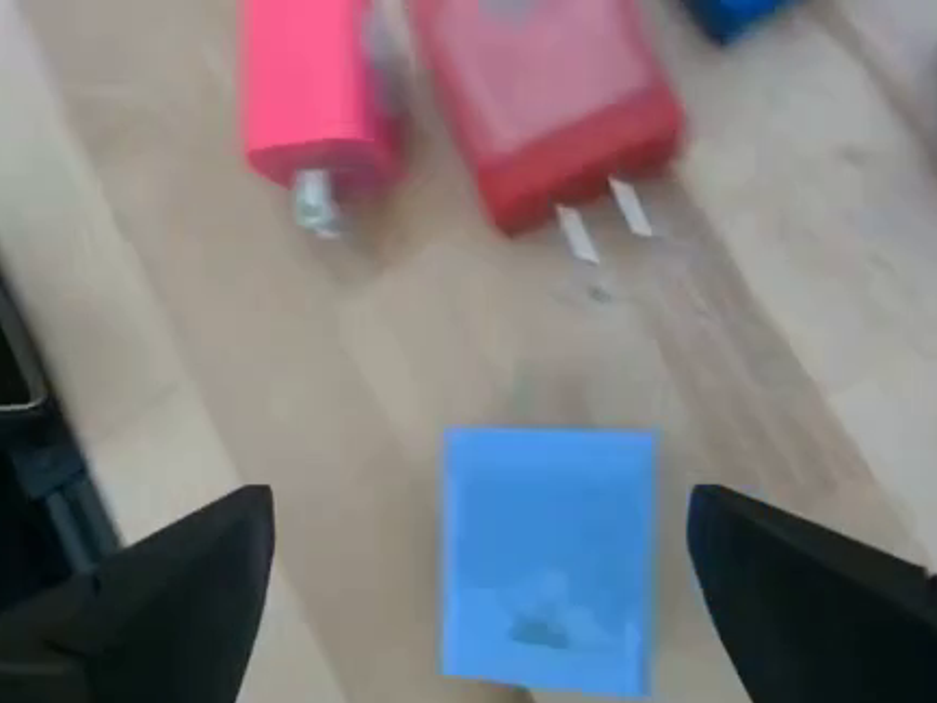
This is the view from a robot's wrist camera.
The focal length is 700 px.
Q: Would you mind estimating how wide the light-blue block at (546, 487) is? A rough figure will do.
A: about 0.04 m
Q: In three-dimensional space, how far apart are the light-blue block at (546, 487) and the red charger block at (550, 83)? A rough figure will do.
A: about 0.08 m
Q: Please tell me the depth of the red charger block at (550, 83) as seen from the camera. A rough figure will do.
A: about 0.14 m
